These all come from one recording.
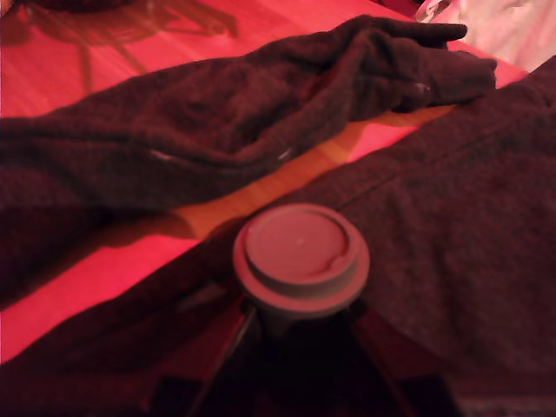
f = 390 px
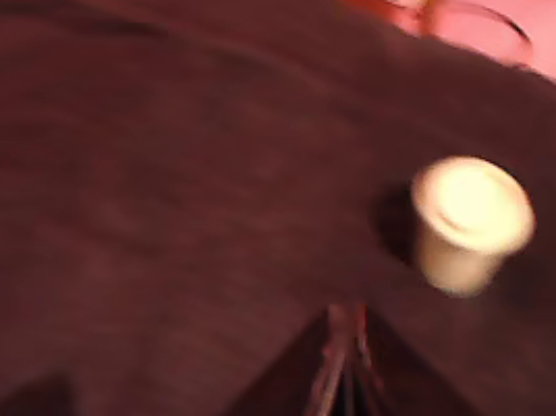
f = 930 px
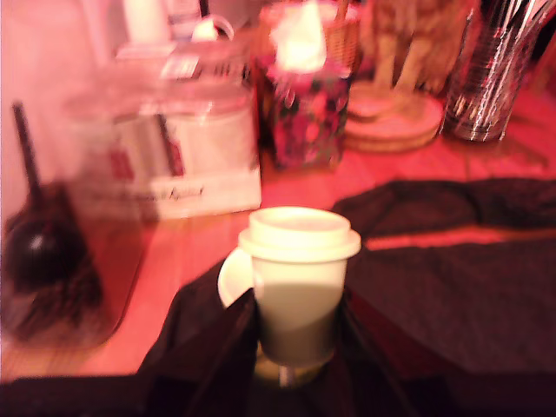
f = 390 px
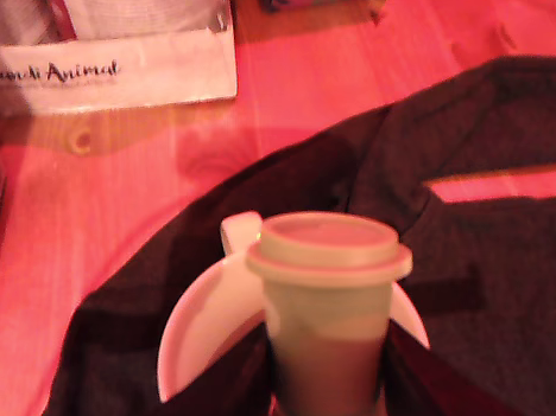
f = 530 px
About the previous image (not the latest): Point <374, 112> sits 56 cm from the camera.
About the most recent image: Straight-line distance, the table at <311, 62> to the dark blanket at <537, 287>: 19 cm.
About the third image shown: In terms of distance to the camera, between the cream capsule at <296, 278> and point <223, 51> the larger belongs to point <223, 51>.
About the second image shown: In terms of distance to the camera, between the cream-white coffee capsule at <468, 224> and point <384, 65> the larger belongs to point <384, 65>.
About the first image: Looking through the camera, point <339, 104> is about 18 cm away.
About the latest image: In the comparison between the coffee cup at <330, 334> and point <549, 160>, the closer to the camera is the coffee cup at <330, 334>.
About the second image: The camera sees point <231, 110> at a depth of 38 cm.
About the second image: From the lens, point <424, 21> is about 128 cm away.
